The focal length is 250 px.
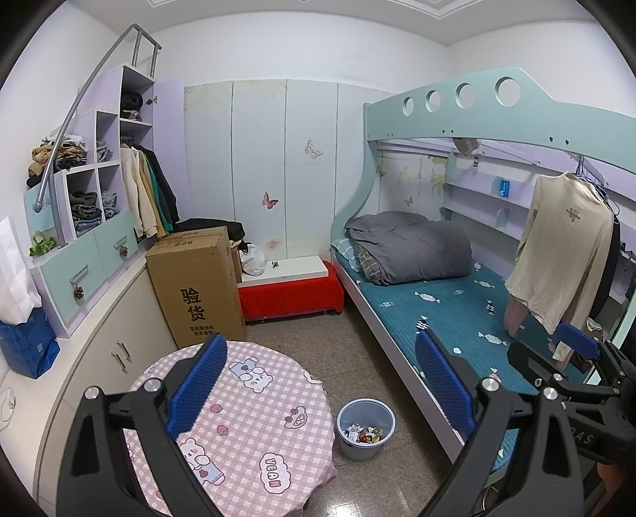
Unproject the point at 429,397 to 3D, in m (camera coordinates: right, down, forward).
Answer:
(0.443, 0.534, 0.813)

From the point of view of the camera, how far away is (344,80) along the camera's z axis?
1.527 m

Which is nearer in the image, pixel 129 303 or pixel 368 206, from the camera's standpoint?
pixel 129 303

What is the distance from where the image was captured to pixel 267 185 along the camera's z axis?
1770mm

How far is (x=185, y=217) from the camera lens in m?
1.632

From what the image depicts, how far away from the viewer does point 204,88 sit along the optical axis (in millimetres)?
1310

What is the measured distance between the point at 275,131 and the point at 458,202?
1.747 metres

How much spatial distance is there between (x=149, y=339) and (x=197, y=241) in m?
0.598

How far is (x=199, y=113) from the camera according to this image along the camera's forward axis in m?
1.387

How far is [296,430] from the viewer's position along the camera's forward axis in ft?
1.476

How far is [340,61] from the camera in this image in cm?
144.3

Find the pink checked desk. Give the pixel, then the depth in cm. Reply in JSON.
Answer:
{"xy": [254, 422], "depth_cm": 46.2}

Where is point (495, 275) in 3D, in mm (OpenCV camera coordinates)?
(1429, 74, 1625)

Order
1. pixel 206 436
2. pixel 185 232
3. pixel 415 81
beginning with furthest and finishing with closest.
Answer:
pixel 415 81
pixel 185 232
pixel 206 436

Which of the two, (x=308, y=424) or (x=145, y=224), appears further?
(x=145, y=224)

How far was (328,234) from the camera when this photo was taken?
6.777 feet

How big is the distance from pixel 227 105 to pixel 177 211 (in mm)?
872

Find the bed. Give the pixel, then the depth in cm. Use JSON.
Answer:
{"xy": [449, 314], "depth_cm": 124.5}

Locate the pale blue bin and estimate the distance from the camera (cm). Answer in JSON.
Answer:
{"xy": [342, 436], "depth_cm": 80.6}

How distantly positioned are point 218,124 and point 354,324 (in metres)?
1.861
